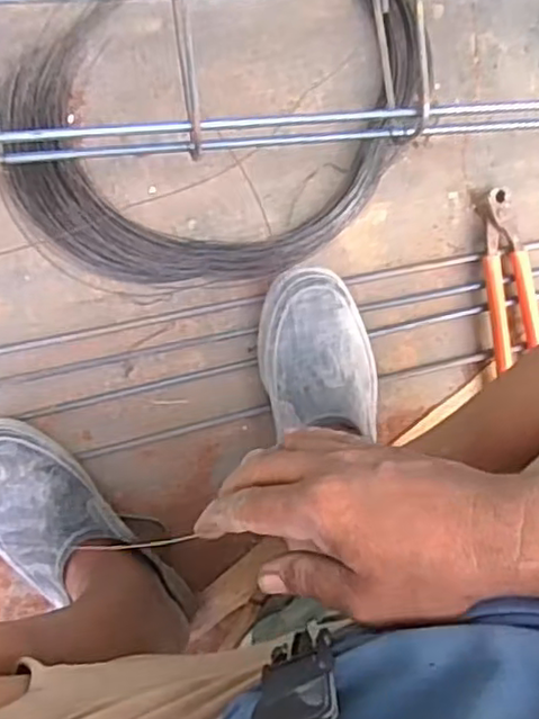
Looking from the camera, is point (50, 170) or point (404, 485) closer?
point (404, 485)

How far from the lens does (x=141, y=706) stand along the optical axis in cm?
34.8

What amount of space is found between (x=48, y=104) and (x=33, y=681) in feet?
1.843

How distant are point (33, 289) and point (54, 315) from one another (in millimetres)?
34

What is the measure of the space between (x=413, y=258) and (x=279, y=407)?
219mm

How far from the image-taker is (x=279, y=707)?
29.4 centimetres

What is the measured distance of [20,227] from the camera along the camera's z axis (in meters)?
0.719

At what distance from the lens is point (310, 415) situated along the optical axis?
25.80 inches

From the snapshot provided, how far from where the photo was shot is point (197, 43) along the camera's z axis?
740 mm

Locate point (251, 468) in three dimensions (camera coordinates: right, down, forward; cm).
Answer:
(-1.0, 6.0, 39.4)

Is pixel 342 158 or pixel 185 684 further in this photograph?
pixel 342 158

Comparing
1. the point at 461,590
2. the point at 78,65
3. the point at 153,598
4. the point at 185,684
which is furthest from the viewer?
the point at 78,65

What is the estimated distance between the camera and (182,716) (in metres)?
0.348

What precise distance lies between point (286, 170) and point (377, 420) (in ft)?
0.900

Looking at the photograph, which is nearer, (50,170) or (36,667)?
(36,667)

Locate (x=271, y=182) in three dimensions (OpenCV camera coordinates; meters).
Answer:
(0.002, -0.183, 0.750)

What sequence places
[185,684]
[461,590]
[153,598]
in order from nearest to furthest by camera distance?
1. [461,590]
2. [185,684]
3. [153,598]

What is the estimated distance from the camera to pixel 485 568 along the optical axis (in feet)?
1.050

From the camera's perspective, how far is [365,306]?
74.7 cm

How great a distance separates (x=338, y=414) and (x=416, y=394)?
0.127 metres

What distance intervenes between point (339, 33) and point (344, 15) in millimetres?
19

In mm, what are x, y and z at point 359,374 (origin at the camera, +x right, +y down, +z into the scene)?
(86, 14, 695)

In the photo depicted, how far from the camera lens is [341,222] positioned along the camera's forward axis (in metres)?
0.720
